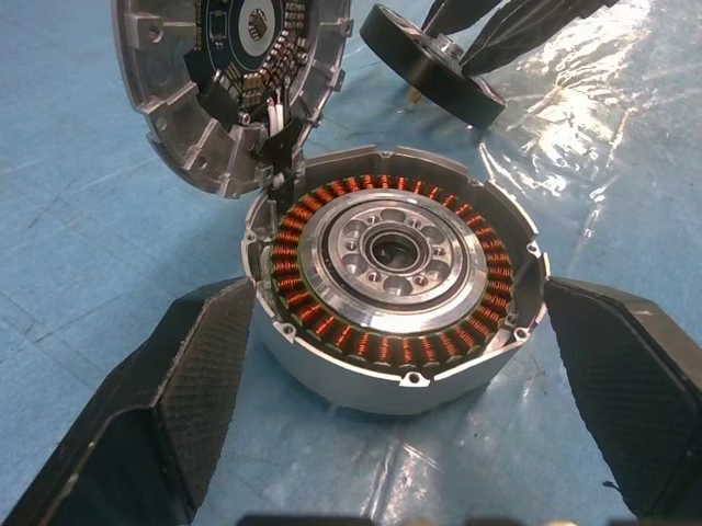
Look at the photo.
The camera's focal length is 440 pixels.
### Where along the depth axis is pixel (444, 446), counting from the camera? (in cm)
Roughly 12.4 cm from the viewpoint.

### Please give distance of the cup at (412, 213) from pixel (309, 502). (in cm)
This photo doesn't show any cup.

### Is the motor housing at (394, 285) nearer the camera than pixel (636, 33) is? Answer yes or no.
Yes

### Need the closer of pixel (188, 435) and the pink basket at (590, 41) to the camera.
I'd need a view that shows the pink basket, and this one doesn't.

